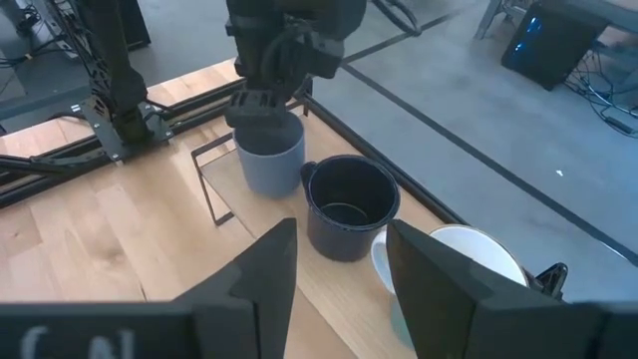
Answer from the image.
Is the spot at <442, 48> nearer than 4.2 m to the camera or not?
yes
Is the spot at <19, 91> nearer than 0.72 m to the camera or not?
no
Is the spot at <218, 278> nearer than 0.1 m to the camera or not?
yes
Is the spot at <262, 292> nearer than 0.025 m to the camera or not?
no
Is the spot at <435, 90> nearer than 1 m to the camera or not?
no
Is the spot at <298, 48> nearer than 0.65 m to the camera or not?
yes
